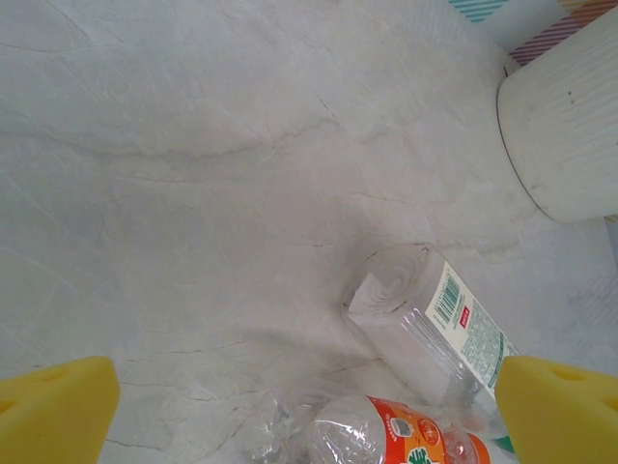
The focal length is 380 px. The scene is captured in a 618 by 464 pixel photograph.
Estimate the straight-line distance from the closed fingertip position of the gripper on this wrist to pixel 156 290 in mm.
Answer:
118

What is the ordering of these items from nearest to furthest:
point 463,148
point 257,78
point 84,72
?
point 84,72, point 257,78, point 463,148

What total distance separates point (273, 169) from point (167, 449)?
0.540 ft

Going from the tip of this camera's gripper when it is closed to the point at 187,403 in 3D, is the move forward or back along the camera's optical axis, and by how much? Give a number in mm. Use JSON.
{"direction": "forward", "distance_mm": 87}

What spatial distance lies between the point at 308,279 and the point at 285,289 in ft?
0.062

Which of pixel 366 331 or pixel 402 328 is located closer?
pixel 402 328

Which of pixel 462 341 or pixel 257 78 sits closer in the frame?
pixel 462 341

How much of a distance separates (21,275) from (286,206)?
5.63 inches

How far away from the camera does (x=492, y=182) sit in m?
0.424

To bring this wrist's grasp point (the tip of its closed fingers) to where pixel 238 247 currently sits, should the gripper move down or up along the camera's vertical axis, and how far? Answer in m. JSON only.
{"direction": "up", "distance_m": 0.027}

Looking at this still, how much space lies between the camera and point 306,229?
0.250 m

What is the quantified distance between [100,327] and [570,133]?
47.5 centimetres

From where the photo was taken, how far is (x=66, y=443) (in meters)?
0.075

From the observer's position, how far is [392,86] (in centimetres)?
35.4

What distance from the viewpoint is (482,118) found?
1.472 feet

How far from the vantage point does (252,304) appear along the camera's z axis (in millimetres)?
214

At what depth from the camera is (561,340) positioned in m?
0.422

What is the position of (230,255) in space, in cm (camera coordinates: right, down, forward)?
(-4.1, 1.3, 21.3)

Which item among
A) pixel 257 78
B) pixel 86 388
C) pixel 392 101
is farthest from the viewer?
pixel 392 101

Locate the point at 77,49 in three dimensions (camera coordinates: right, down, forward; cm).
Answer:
(-11.6, -9.4, 19.3)

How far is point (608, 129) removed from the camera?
1.250 ft

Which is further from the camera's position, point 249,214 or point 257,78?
point 257,78

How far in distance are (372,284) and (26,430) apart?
196mm

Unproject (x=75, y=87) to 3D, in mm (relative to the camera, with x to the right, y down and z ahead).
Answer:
(-114, -73, 188)

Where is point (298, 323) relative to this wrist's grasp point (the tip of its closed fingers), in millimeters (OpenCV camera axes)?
(-4, 19, 135)

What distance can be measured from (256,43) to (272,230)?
137 mm

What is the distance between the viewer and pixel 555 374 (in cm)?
7.8
